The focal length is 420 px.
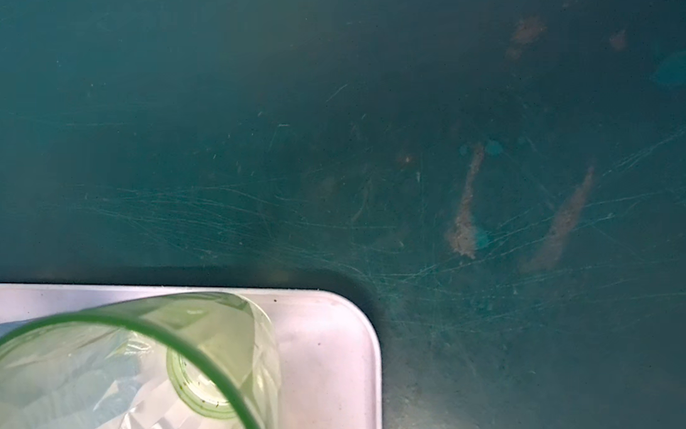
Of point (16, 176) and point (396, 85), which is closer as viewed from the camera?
point (396, 85)

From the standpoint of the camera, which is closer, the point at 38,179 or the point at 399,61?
the point at 399,61

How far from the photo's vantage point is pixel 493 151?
9.88 inches

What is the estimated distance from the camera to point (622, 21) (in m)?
0.25

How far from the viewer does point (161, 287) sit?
0.856ft

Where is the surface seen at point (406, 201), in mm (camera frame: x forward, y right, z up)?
(254, 33, 7)

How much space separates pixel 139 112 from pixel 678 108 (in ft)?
0.99

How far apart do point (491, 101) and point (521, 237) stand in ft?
0.23

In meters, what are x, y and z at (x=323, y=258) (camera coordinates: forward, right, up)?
(0.256, -0.014, -0.025)

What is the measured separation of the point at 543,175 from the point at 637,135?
4.4 cm

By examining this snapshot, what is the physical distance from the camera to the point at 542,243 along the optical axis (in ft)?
0.81

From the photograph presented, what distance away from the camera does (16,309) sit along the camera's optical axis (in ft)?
0.89

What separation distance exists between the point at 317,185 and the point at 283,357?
100 mm

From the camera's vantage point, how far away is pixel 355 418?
0.809 feet

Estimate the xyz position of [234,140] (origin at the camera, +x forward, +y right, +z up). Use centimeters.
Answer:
(26.6, -7.1, 4.4)

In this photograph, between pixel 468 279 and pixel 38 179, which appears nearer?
pixel 468 279

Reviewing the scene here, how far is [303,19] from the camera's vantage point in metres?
0.27

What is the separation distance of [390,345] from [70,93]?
0.27 m

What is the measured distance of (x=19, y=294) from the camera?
0.883 feet

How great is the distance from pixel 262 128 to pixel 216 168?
0.04m

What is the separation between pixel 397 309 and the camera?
0.25 meters
